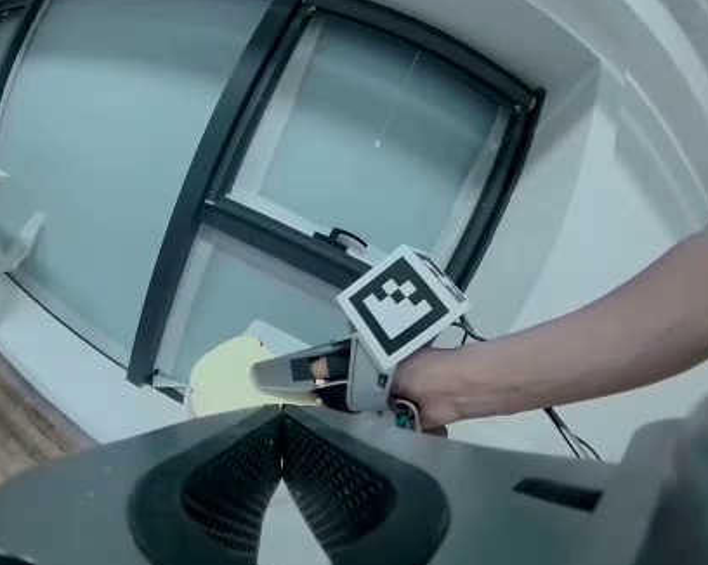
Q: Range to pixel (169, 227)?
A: 678 mm.
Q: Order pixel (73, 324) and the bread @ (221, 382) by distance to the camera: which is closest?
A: The bread @ (221, 382).
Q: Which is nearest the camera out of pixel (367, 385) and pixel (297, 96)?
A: Pixel (367, 385).
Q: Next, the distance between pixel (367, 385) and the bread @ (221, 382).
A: 163 mm.
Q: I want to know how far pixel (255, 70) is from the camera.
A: 606 mm.
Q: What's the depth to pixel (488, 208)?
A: 821 mm.
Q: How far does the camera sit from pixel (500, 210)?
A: 808 mm.
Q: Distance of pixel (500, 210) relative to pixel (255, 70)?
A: 857 mm.
